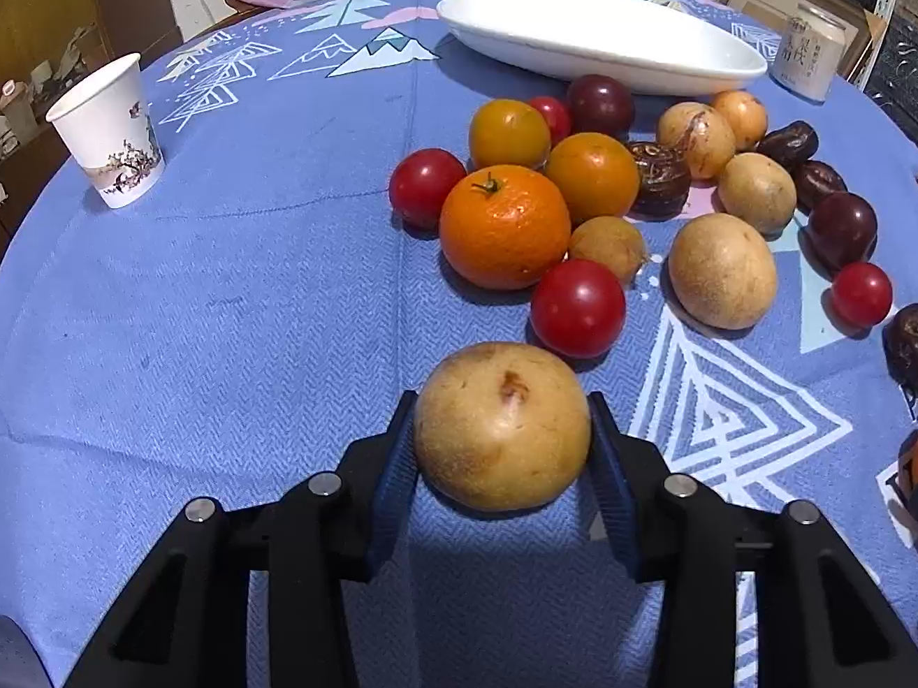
If the camera were level and pointing due north, would the speckled tan fruit at (719, 262) be toward the west or east?
=> east
To guard the speckled tan fruit at (719, 262) against a sideways collision with the large orange at (506, 221), on which side of the speckled tan fruit at (719, 262) should a bumper go, left or right?
=> left
